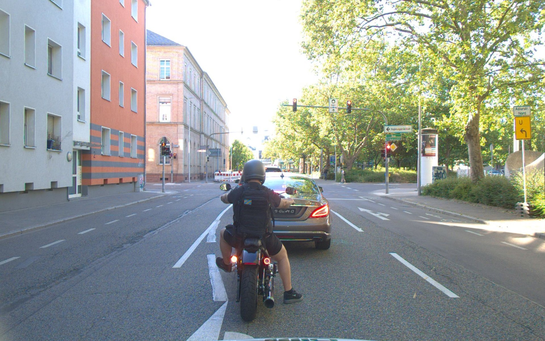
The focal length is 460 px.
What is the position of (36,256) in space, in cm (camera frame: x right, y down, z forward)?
(-437, 153, 832)

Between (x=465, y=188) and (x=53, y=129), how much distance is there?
1792cm

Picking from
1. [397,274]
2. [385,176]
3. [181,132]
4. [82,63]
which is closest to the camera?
[397,274]

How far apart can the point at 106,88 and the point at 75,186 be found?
5758 mm

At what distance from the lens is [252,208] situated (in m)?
4.79

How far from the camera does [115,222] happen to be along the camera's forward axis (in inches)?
540

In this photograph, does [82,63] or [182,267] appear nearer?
[182,267]

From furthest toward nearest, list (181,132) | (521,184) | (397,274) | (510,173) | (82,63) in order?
1. (181,132)
2. (82,63)
3. (510,173)
4. (521,184)
5. (397,274)

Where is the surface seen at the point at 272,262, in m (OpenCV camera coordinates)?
(-0.04, 0.91, 4.60)

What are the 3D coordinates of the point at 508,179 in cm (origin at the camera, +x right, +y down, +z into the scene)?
(857, 43, 1700)

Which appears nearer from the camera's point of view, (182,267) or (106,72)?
(182,267)

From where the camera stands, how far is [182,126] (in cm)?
4810

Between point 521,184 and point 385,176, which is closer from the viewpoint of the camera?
point 521,184

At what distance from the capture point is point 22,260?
8.02 meters

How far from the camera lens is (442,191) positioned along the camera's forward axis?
23.6 m

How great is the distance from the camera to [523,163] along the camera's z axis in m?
18.7

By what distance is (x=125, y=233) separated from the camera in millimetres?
11312

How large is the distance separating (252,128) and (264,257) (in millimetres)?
47480

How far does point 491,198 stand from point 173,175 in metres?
35.4

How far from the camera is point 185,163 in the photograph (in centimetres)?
5050

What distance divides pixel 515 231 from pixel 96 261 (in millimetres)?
10445

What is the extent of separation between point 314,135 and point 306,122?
7.98 feet

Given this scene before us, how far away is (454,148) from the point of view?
57.1 meters
